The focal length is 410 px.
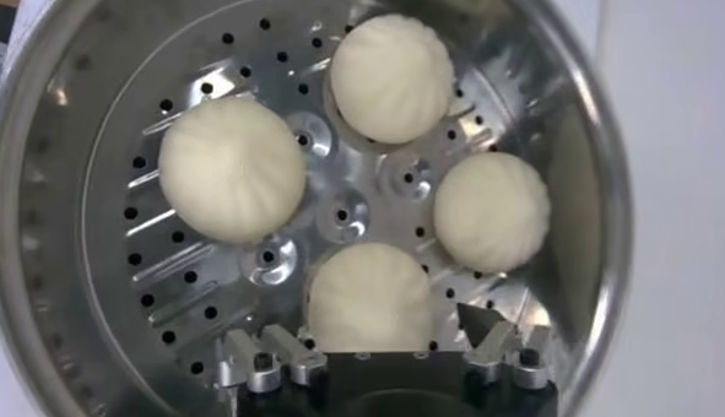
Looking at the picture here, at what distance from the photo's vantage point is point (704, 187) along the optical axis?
1.195ft

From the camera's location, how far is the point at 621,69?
463mm

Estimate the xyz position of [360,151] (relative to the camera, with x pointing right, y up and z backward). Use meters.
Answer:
(-0.002, 0.036, -0.258)

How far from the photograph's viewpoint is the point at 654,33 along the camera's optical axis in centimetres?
44.2

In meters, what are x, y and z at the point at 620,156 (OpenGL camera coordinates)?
(0.144, 0.029, -0.225)

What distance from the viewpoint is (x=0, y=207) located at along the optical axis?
0.14 m

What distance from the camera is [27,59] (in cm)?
15.2

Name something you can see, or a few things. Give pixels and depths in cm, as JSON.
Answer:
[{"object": "steamer wall", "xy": [41, 209], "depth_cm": 17.1}]

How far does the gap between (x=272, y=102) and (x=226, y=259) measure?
9.9 centimetres

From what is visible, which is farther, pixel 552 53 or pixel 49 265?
pixel 552 53

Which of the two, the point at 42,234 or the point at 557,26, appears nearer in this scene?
the point at 42,234

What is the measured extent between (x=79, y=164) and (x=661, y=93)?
0.51m

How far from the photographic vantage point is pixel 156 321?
217mm

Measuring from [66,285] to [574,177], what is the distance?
0.908 feet

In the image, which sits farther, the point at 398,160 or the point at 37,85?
the point at 398,160

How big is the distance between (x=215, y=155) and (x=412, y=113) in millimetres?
110

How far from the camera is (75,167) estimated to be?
0.20m

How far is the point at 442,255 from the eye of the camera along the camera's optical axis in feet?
0.85
